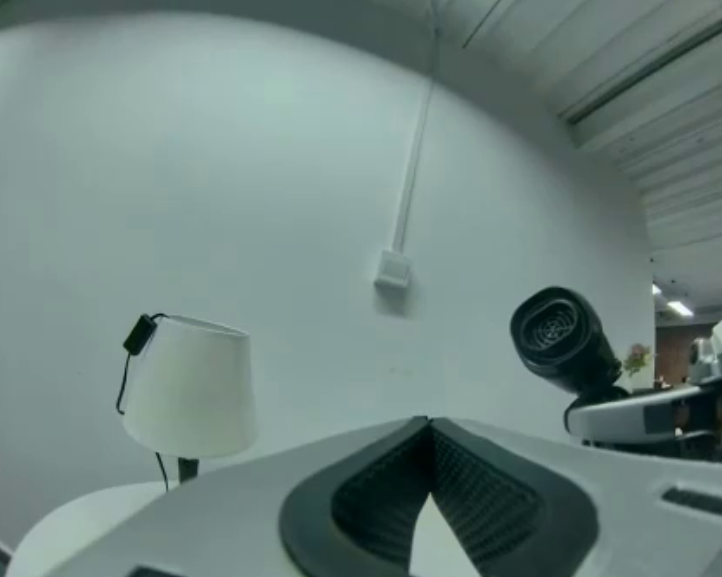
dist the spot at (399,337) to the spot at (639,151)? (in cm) 207.7
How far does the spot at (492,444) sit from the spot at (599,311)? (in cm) 140.7
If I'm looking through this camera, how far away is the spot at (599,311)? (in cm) 93.1
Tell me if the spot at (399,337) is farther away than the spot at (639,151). no
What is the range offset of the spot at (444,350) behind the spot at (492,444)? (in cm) 65.2
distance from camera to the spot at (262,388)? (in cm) 61.1
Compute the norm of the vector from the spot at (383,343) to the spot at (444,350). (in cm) 18.8
